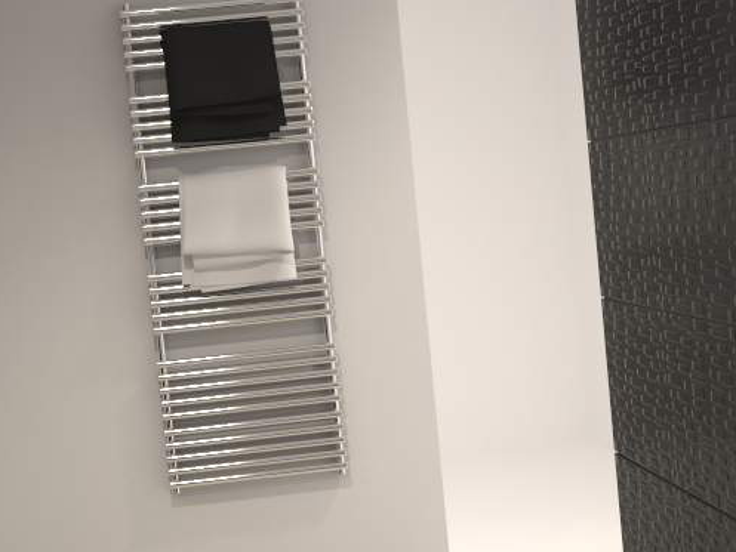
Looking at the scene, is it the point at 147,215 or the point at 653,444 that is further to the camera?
the point at 147,215

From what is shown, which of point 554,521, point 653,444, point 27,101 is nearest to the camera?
point 653,444

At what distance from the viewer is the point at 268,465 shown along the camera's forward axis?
3499 mm

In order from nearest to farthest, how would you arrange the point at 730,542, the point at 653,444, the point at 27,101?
the point at 730,542 → the point at 653,444 → the point at 27,101

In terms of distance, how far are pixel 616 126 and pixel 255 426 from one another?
61.8 inches

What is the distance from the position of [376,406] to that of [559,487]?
2443 millimetres

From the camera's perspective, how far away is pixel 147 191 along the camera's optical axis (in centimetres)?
338

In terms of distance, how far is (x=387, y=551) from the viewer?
3.56 metres

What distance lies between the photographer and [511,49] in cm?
659

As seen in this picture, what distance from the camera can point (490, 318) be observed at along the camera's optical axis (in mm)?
6640

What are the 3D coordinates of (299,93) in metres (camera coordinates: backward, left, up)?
(-3.42, 0.18, 0.48)

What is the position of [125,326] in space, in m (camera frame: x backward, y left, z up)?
(-3.43, 0.64, -0.13)

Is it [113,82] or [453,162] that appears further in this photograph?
[453,162]

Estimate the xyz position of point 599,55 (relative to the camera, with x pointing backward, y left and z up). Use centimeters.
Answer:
(-226, -39, 37)

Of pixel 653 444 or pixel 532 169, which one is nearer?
pixel 653 444

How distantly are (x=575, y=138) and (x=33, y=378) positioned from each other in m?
3.69

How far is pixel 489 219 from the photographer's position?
6.61 meters

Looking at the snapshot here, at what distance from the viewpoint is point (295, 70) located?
345 centimetres

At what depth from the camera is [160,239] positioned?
3.38 m

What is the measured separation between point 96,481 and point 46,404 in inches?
9.6

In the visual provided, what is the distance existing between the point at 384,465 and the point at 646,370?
145 centimetres

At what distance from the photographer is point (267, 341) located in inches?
137

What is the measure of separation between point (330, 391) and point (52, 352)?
0.74m
